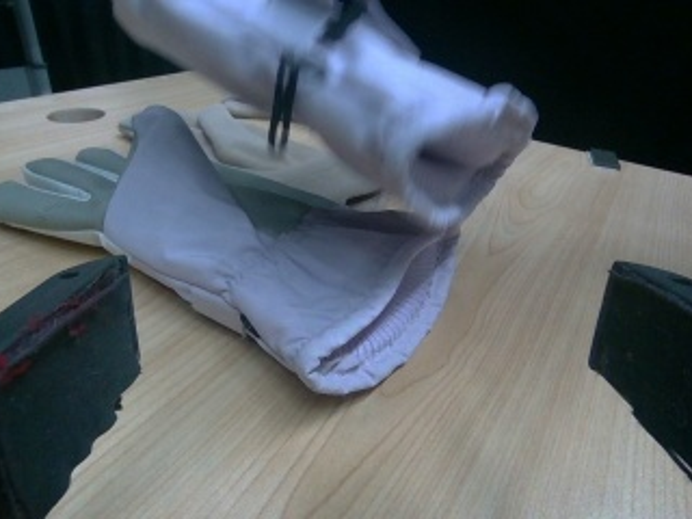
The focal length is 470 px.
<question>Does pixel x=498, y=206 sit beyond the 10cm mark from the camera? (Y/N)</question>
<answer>Y</answer>
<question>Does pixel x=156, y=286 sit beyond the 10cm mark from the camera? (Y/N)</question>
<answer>Y</answer>
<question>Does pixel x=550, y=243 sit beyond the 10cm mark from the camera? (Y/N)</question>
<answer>Y</answer>
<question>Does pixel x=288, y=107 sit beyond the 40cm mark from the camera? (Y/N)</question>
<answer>N</answer>
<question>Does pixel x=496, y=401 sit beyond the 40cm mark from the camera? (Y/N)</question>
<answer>N</answer>
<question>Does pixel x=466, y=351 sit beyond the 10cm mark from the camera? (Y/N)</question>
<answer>Y</answer>
